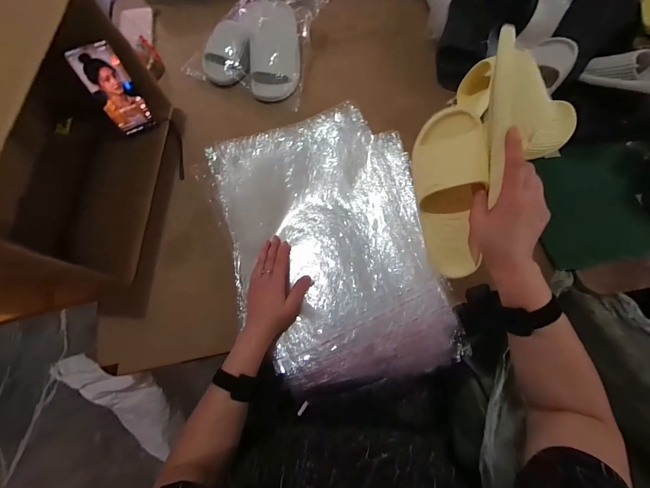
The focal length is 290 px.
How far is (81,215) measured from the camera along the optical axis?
55.8 cm

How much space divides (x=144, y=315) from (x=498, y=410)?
0.683 metres

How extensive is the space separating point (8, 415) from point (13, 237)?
940 millimetres

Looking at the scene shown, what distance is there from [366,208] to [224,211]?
0.869ft

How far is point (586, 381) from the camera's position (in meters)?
0.344

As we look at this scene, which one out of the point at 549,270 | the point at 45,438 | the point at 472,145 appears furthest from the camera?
the point at 45,438

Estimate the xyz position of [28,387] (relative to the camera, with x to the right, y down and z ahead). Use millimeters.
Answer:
(-1125, 545, 1093)

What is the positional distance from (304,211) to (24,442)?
141.4 cm

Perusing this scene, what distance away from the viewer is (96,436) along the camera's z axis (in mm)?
1164

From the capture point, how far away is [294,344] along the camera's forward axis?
480mm

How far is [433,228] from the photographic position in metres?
0.462

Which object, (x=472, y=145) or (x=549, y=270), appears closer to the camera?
(x=472, y=145)

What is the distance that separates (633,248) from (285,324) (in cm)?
70.6

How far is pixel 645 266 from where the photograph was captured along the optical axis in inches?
22.54

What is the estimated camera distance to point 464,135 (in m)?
0.395

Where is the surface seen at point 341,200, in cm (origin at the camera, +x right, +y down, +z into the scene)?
(3.1, -8.5, 55.9)

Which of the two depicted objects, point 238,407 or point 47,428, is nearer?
point 238,407

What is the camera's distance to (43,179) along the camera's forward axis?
660 mm

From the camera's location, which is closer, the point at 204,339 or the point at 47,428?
the point at 204,339

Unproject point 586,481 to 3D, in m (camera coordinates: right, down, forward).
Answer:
(0.235, 0.214, 0.260)

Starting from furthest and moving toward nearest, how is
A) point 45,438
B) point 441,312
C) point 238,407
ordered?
point 45,438 → point 441,312 → point 238,407

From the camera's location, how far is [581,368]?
34.7 centimetres

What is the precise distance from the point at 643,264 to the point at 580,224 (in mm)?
128
